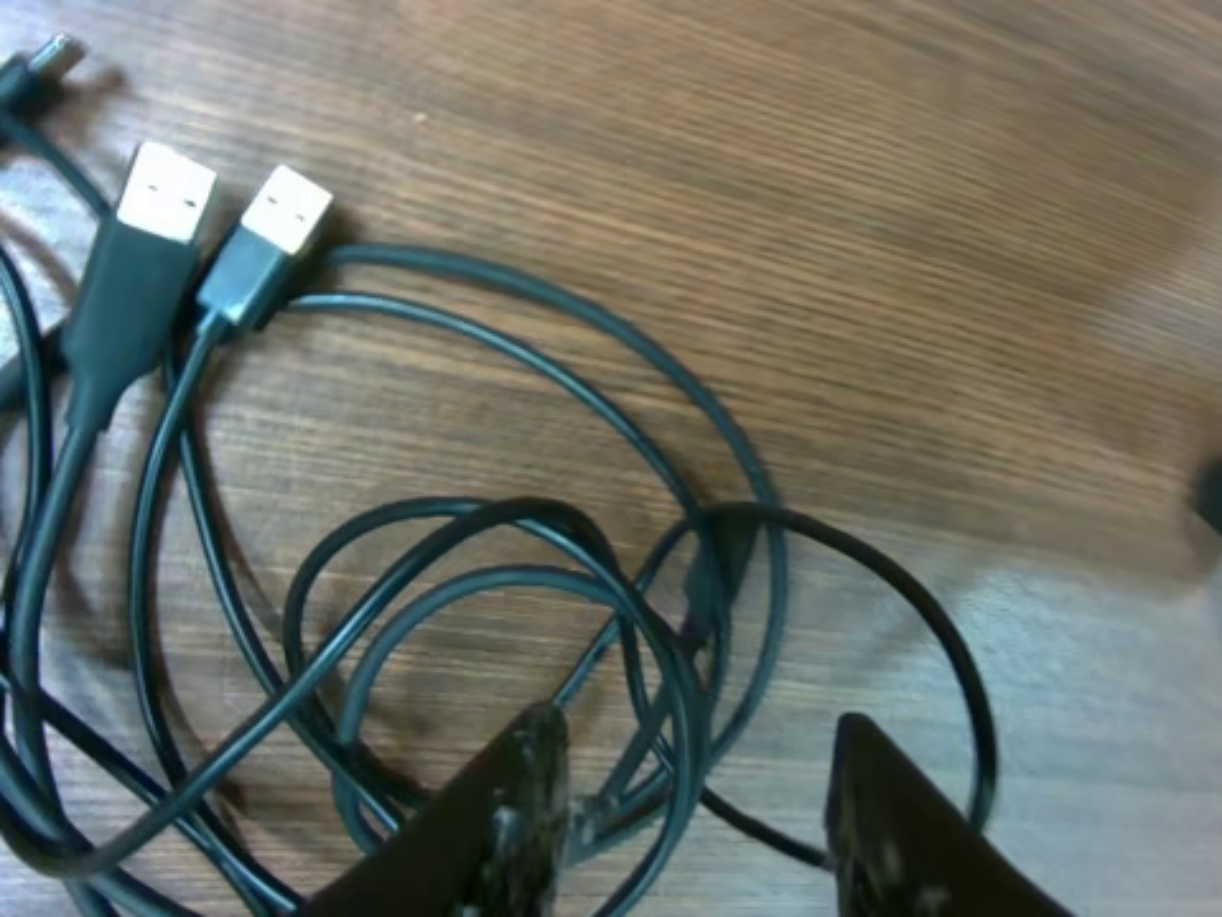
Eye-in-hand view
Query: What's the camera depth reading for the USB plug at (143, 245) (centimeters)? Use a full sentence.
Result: The range from the camera to the USB plug at (143, 245) is 14.2 centimetres.
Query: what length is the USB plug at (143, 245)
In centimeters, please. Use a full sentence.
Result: The overall length of the USB plug at (143, 245) works out to 5.1 centimetres.
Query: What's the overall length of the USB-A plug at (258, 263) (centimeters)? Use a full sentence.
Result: The estimate for the length of the USB-A plug at (258, 263) is 3.2 centimetres.
